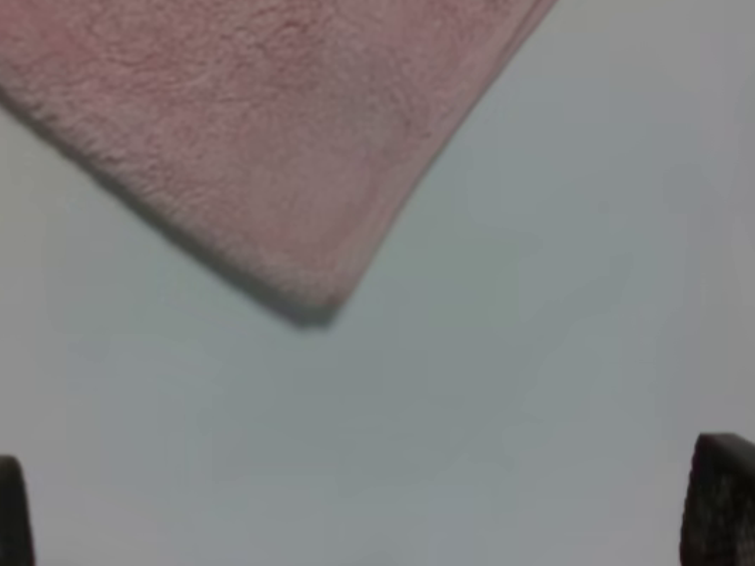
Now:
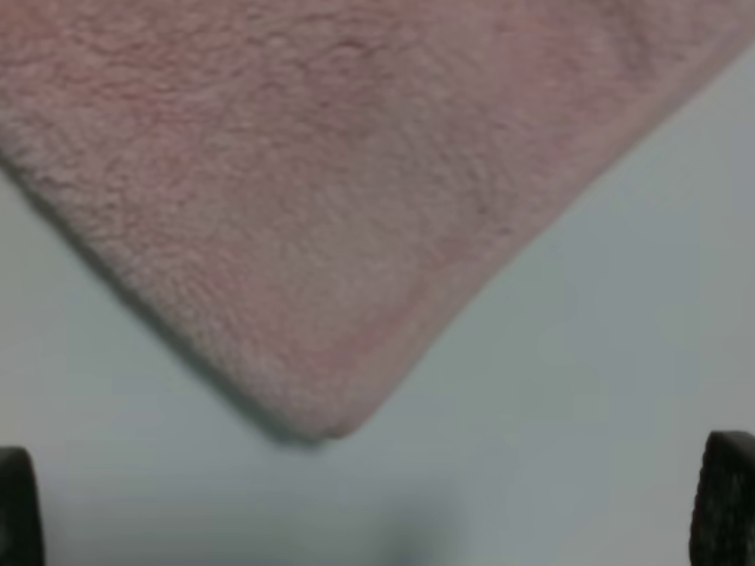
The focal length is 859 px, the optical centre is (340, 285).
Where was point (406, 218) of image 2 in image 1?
[354, 140]
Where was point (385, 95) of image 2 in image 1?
[321, 56]
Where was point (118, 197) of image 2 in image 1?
[156, 160]
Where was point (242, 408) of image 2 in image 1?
[268, 295]
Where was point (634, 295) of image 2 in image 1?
[531, 166]
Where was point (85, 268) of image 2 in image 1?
[143, 215]
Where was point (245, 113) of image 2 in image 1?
[229, 87]
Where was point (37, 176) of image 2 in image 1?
[101, 157]
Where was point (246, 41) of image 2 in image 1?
[220, 38]
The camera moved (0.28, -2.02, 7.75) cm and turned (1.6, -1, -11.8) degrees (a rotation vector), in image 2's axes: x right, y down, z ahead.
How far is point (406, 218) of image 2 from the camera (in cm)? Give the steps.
Match in image 1: (354, 140)
Lens distortion: small
With the camera's turn undone = (354, 140) rotated by (-1.6, 1, 11.8) degrees = (396, 172)
Parallax in y = 172 - 218 = -46 px
Pixels from centre = 172 - 285 = -113 px
Depth = (focal length * move down - pixels from centre * move ahead) / parallax = (859 * (-2.02) - (-113) * 7.75) / (-46) = (-1735.18 - (-875.75)) / (-46) = -859.43 / (-46) = 18.7 cm
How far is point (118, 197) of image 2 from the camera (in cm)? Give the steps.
Match in image 1: (156, 160)
Lens distortion: small
With the camera's turn undone = (156, 160) rotated by (-1.6, 1, 11.8) degrees = (199, 151)
Parallax in x = 199 - 118 = 81 px
Pixels from centre = 199 - 340 = -141 px
Depth = (focal length * move right - pixels from centre * move ahead) / parallax = (859 * 0.28 - (-141) * 7.75) / 81 = (240.52 - (-1092.75)) / 81 = 1333.27 / 81 = 16.5 cm
